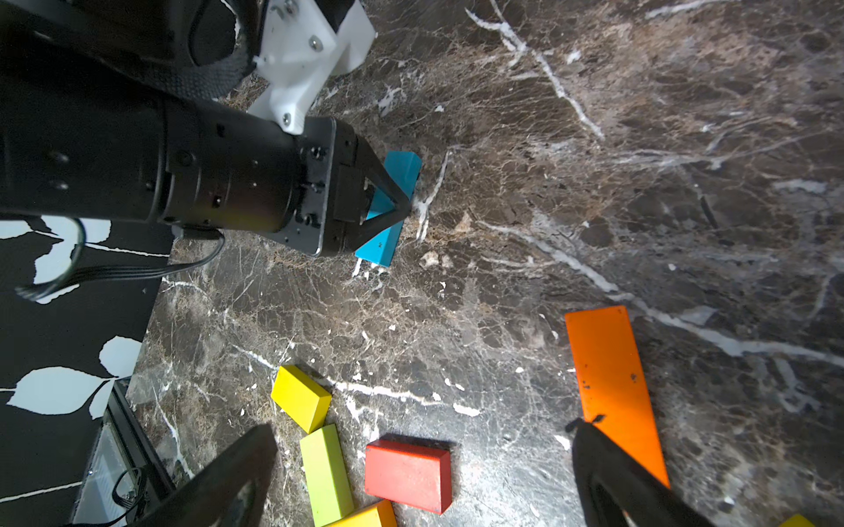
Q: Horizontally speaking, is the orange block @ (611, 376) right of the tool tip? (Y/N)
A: Y
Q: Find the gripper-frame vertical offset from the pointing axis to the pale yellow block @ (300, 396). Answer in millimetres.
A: Go 119 mm down.
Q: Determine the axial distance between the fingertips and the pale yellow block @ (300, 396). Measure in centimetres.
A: Close to 12.2 cm.
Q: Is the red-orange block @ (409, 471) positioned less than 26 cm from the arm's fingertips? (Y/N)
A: Y
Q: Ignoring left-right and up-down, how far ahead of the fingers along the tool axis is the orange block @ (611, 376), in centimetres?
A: 4.8 cm ahead.
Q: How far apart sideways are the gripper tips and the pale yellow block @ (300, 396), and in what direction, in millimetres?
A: My estimate is 104 mm left.
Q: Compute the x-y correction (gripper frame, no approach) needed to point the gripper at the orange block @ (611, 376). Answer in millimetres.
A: It's 95 mm right and 22 mm down in the gripper's frame.
